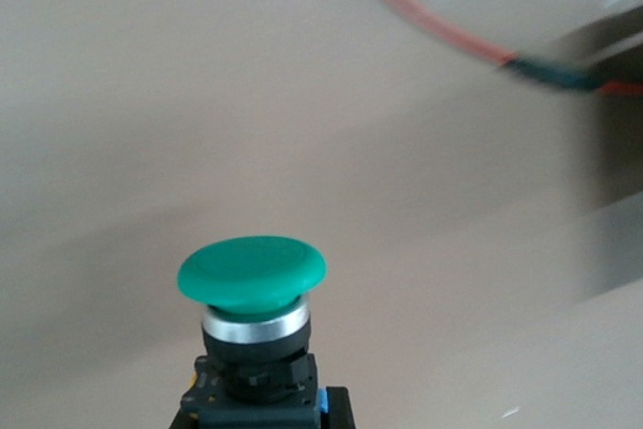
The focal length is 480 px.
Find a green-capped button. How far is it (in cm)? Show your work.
Pixel: (243, 275)
Edges: (179, 275), (325, 275)
Size in the image = 325 - 179 = 146 px
True size ≈ 4.0 cm
Depth = focal length · true size / size in the image = 480 · 4.0 / 146 = 13.2 cm
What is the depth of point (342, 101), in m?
0.26
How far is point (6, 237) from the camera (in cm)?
25.6
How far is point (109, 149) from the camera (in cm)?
24.7
